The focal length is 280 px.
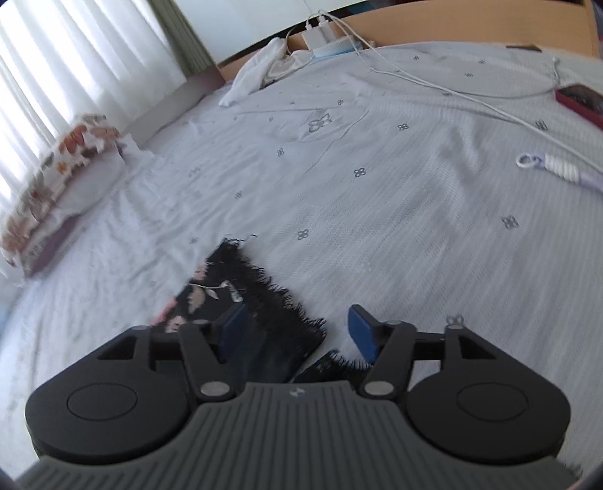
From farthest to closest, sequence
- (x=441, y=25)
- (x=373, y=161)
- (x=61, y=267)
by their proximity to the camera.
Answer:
(x=61, y=267) > (x=441, y=25) > (x=373, y=161)

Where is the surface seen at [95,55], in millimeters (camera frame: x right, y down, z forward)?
(-1060, -959, 944)

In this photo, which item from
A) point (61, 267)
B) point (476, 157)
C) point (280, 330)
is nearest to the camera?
point (280, 330)

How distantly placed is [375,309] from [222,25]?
1.301 m

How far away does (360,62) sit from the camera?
19.45 inches

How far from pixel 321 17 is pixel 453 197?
71.9 cm

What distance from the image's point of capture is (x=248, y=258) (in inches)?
10.28

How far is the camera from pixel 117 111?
3.764ft

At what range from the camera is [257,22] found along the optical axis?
81.5cm

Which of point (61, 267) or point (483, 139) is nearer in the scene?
point (483, 139)

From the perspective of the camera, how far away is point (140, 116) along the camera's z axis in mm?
1236

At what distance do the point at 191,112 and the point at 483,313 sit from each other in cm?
138.1

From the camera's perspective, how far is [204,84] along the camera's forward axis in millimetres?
1374

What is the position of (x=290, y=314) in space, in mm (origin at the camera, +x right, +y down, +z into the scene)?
(-5, 50, 183)

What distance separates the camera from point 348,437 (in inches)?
1.63

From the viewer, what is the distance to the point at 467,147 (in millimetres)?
208

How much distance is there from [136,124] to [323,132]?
4.445ft

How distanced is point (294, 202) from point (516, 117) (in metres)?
0.251

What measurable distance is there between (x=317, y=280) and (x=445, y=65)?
416 mm

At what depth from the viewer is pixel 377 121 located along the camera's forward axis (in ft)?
1.005

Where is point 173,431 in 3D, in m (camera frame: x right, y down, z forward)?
(-0.024, 0.037, 0.041)

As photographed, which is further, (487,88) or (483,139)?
(487,88)

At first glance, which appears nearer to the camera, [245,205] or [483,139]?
[483,139]
